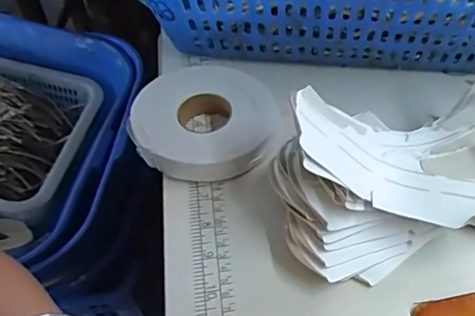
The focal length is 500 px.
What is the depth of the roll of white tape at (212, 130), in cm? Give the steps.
Endpoints: (128, 122), (277, 122)
Real size ≈ 12.1 cm
Apparent size = 277 - 128 = 149 px
Distance from the camera = focal length * real size / apparent size = 500 * 12.1 / 149 = 40.6 cm
